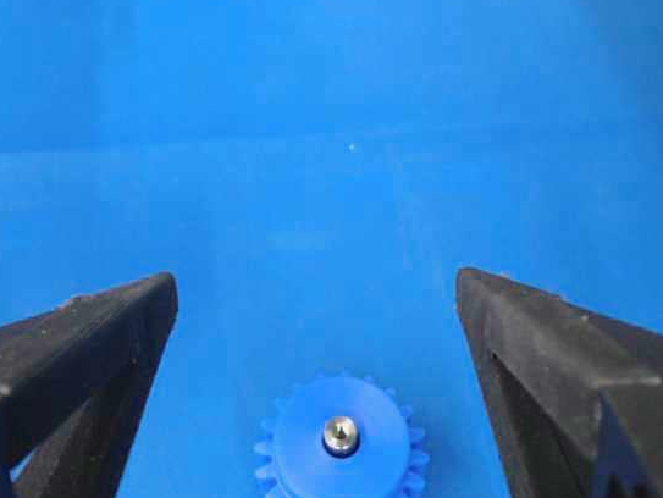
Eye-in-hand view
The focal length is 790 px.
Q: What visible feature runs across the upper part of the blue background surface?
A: A faint horizontal crease or seam
Q: How far does the camera sit from the shaft seen at (338,435)?
A: 27.6 centimetres
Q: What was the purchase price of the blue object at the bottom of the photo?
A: The photo cannot tell
Q: Camera-to-pixel (554,154) range?
A: 39.9 centimetres
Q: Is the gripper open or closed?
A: Open
Q: I'd like the distance from the camera to pixel (482,155).
A: 39.9 centimetres
